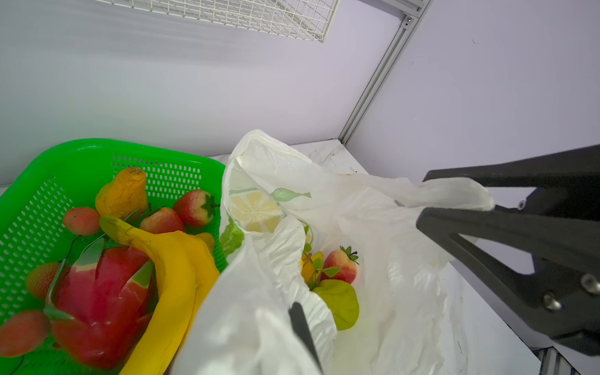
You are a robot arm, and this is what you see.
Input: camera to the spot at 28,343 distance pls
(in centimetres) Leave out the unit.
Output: 22.5
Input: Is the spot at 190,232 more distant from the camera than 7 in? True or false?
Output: true
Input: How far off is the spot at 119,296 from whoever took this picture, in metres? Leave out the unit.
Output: 0.233
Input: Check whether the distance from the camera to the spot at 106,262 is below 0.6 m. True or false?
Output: true
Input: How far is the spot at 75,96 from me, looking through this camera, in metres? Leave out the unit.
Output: 0.330
